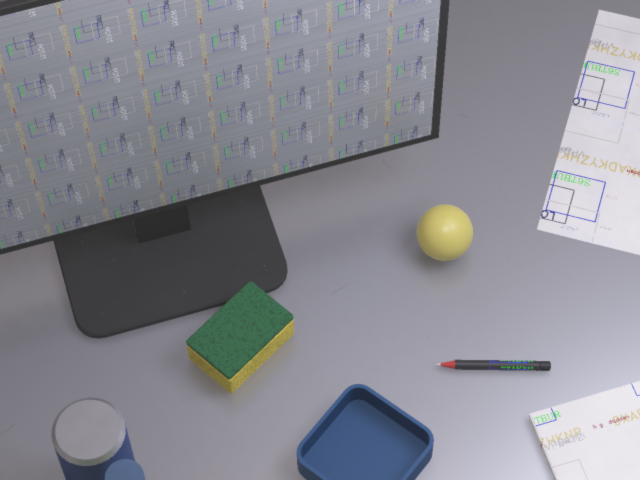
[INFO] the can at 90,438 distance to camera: 1.53 m
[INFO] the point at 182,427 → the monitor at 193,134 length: 0.28 m
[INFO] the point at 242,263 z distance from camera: 1.75 m
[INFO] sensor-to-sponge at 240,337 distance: 1.68 m
